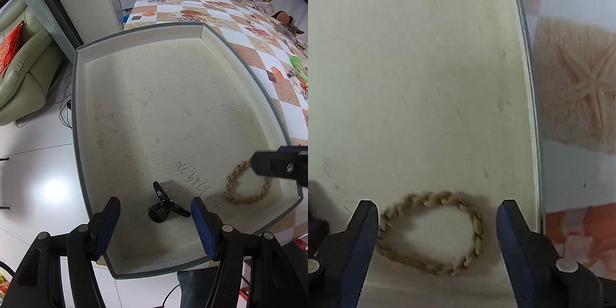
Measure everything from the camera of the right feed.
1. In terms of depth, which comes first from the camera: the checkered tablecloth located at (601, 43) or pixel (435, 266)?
checkered tablecloth located at (601, 43)
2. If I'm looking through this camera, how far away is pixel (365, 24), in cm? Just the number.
16.5
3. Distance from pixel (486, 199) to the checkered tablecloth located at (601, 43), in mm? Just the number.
99
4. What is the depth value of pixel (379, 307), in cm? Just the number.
15.4
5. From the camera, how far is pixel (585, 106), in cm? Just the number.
14.1
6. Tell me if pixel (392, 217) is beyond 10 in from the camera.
No.
